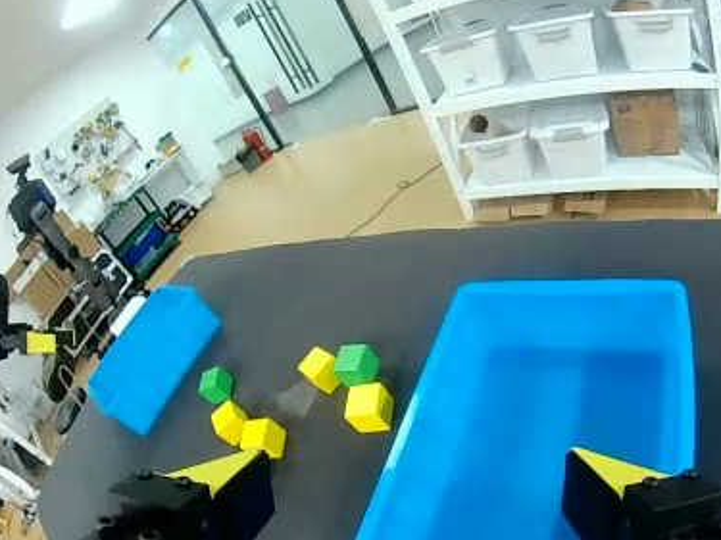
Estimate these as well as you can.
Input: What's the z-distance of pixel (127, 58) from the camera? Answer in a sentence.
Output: From the viewpoint of this photo, pixel (127, 58) is 3776 millimetres away.
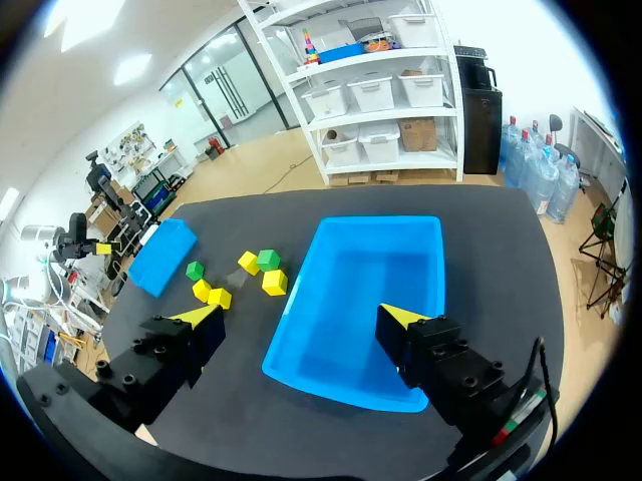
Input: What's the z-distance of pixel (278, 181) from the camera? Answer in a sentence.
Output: From the viewpoint of this photo, pixel (278, 181) is 2090 millimetres away.
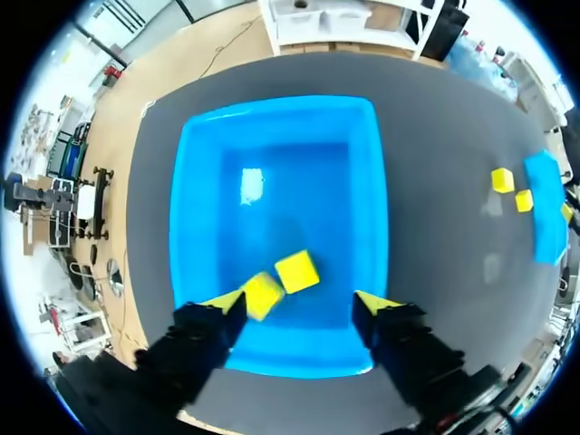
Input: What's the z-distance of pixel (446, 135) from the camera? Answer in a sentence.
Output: From the viewpoint of this photo, pixel (446, 135) is 184 millimetres away.
